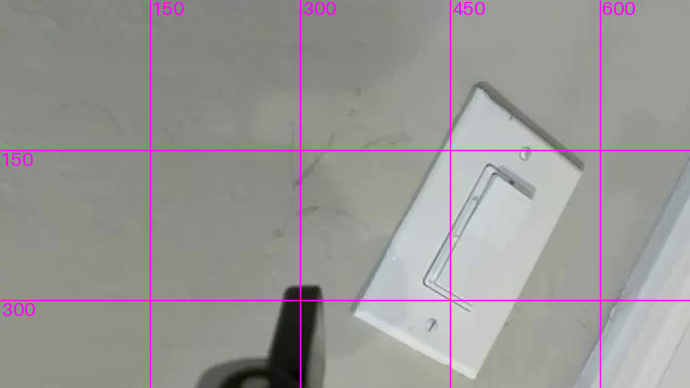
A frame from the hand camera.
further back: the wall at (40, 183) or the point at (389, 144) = point at (389, 144)
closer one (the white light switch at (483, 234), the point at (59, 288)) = point at (59, 288)
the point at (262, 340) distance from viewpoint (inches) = 13
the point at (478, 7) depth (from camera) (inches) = 14
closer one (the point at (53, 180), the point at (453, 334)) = point at (53, 180)
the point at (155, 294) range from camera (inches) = 12
